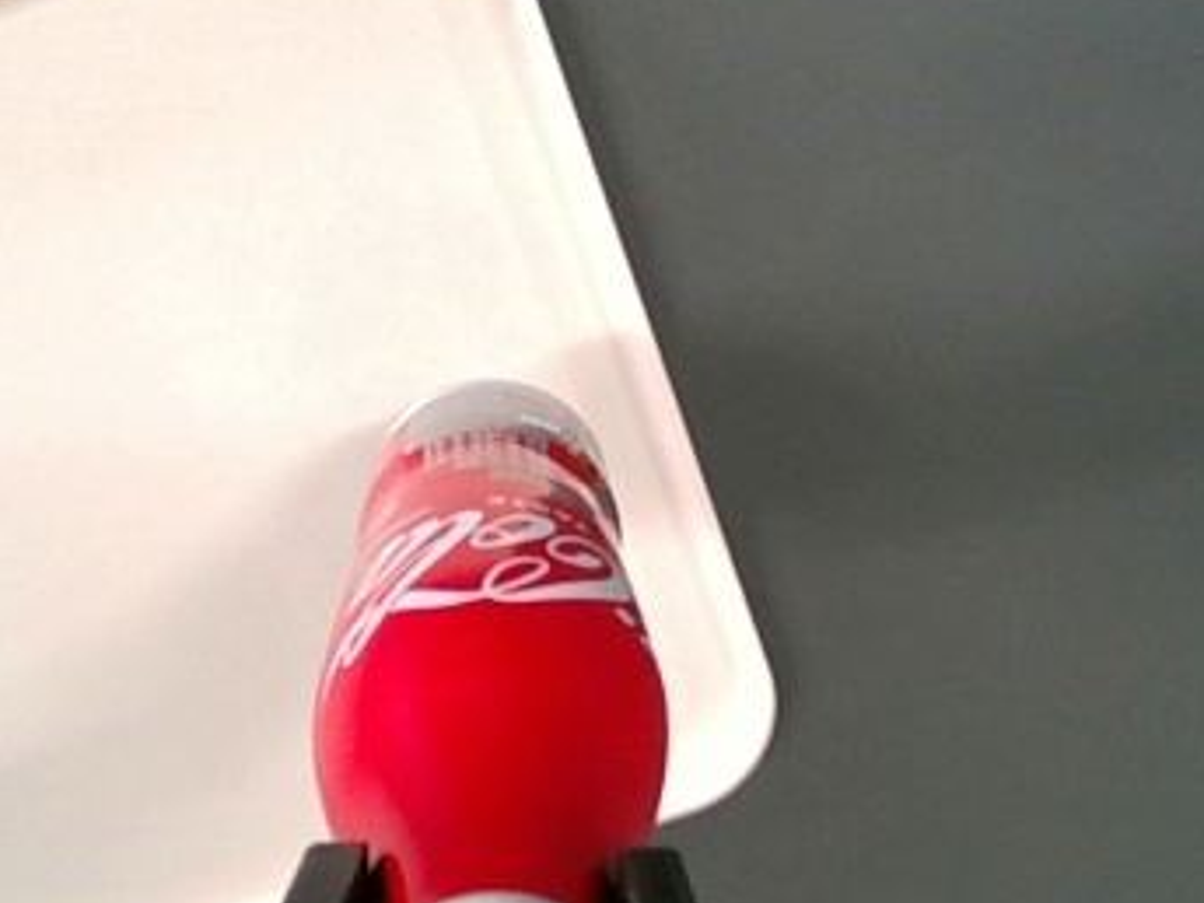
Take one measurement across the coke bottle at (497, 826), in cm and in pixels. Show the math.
True size ~ 3.9 cm
Endpoints: (330, 826), (652, 826)
Size in pixels = 652 - 330 = 322 px
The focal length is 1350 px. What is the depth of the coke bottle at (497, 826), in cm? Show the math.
Distance from the camera = focal length * true size / size in pixels = 1350 * 3.9 / 322 = 16.4 cm
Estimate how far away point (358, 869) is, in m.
0.146
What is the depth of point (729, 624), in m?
0.366
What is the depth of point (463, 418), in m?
0.242
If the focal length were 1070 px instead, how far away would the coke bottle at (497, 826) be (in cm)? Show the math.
Distance from the camera = focal length * true size / size in pixels = 1070 * 3.9 / 322 = 13.0 cm
